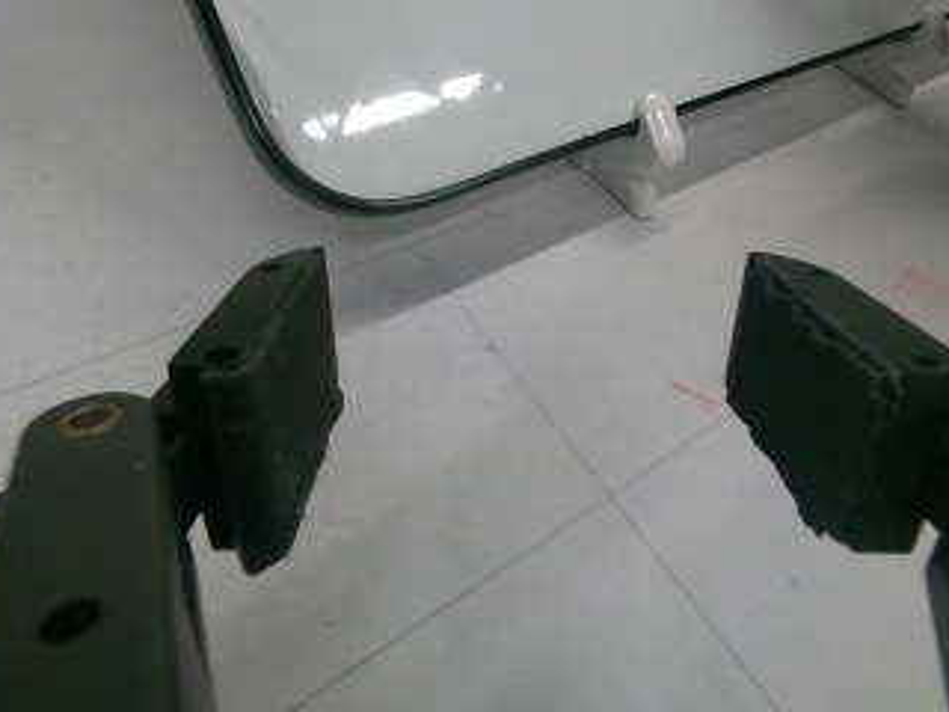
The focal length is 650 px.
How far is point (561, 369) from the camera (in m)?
0.176
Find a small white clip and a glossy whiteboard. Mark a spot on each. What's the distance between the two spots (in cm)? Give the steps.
Small white clip: pixel (624, 164), depth ≈ 20.8 cm
Glossy whiteboard: pixel (410, 96), depth ≈ 15.7 cm
Gap in the image plane ≈ 6.2 cm
Depth gap = 20.8 − 15.7 = 5.1 cm
Distance = √(gap in the image plane² + depth gap²) = √(6.2² + 5.1²) = 8.0 cm
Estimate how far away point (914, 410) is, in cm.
7.5
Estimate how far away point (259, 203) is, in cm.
19.2
